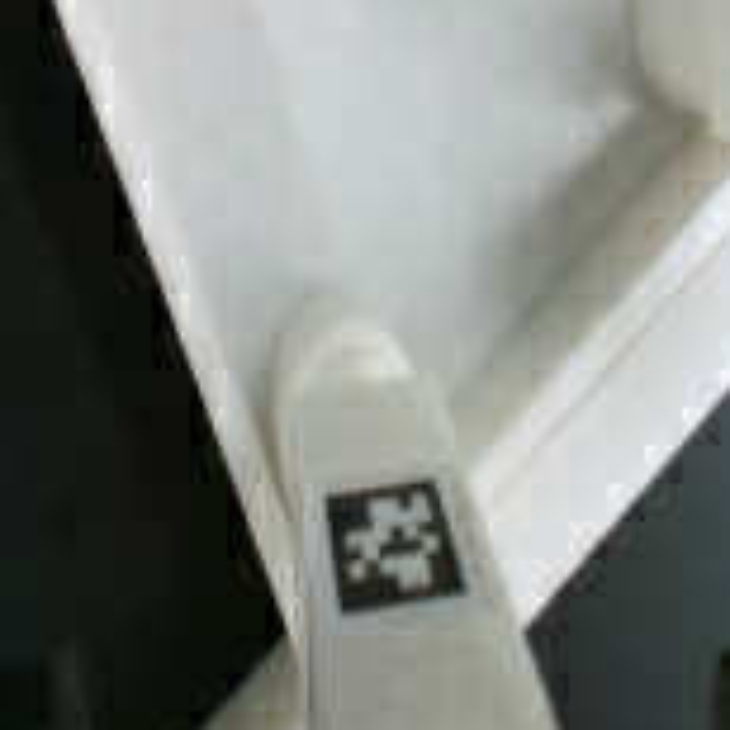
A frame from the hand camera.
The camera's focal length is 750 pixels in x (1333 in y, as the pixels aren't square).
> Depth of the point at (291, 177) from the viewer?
It's 18.2 centimetres away.
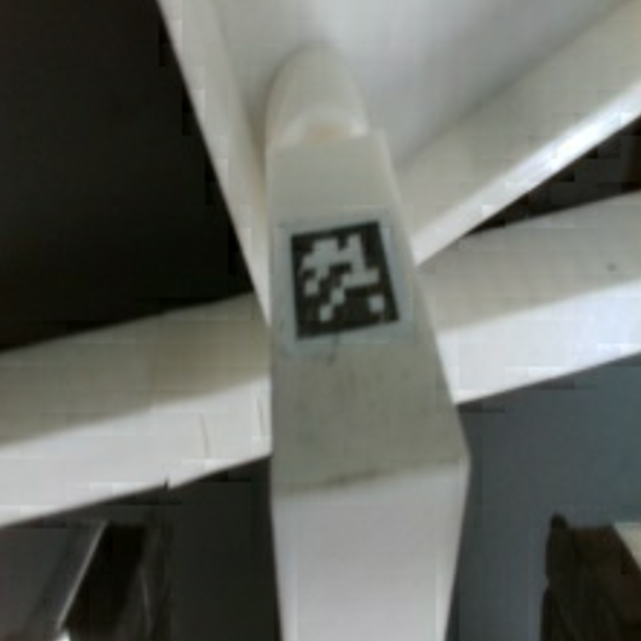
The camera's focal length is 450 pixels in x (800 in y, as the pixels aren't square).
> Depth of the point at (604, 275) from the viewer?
It's 16.2 centimetres away.
